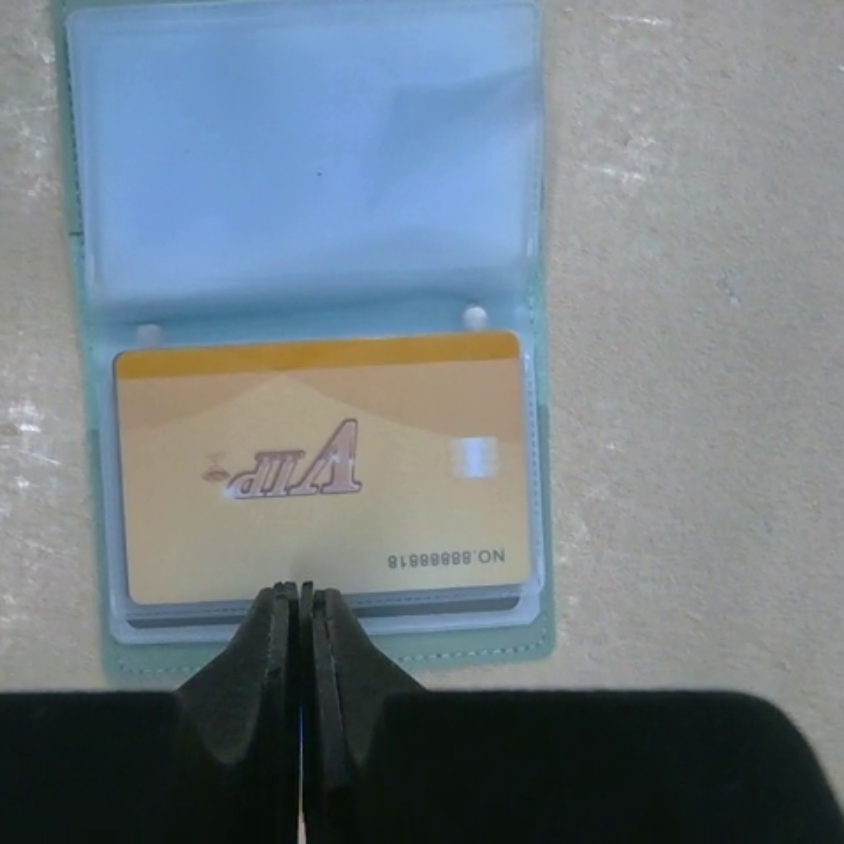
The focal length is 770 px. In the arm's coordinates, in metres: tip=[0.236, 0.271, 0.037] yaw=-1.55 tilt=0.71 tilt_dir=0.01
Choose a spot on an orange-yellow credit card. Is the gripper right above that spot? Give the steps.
Orange-yellow credit card: pixel (322, 456)
Going straight down, the gripper lands at: (298, 582)
Gap right in the image ≈ 0.006 m
Gap up in the image ≈ 0.031 m
Image right, in the arm's axes = (cos(yaw), sin(yaw)) = (cos(-1.55), sin(-1.55)) = (0.021, -1.000)
Image up, in the arm's axes = (-sin(yaw), cos(yaw)) = (1.000, 0.021)
Move = gap right · image right + gap up · image up = 0.006 · (0.021, -1.000) + 0.031 · (1.000, 0.021) = (0.031, -0.005) m
Goal = tip + move = (0.236, 0.271) + (0.031, -0.005) = (0.267, 0.266) m
Length of the move = √(0.031² + (-0.005)²) = 0.031 m
Lined up (within 0.02 m)? 0.031 ≥ 0.02, so no
